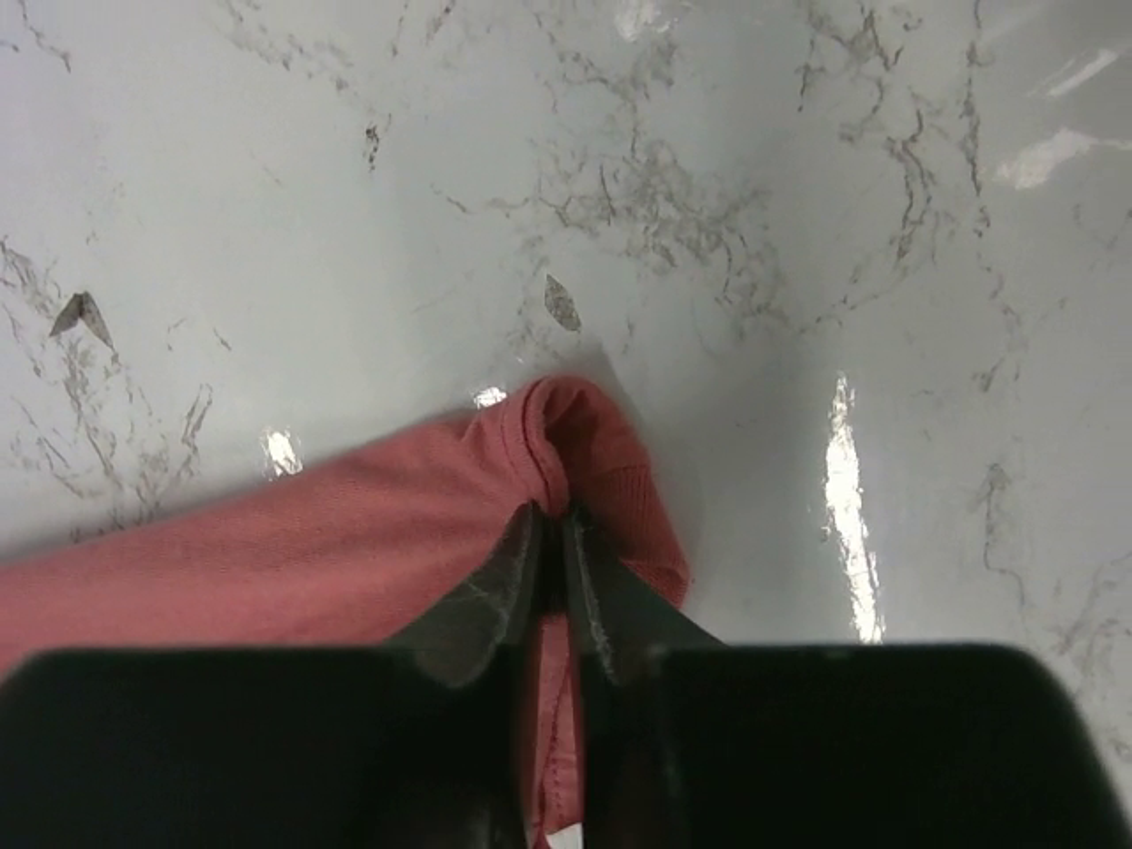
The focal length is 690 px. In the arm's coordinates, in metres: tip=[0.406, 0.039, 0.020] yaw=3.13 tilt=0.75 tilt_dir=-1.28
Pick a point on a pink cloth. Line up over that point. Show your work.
Pink cloth: pixel (336, 556)
Spot straight below the gripper: (553, 522)
Offset right in the image: about -0.057 m
Offset up in the image: about -0.015 m
Image right, in the arm's axes = (cos(yaw), sin(yaw)) = (cos(3.13), sin(3.13)) = (-1.000, 0.012)
Image up, in the arm's axes = (-sin(yaw), cos(yaw)) = (-0.012, -1.000)
Move = offset right * image right + offset up * image up = -0.057 * (-1.000, 0.012) + (-0.015) * (-0.012, -1.000) = (0.057, 0.014) m
Target = tip + move = (0.406, 0.039) + (0.057, 0.014) = (0.463, 0.053) m
Length of the move = sqrt(0.057^2 + 0.014^2) = 0.059 m
Lined up to begin with (within 0.02 m)? 0.059 >= 0.02, so no
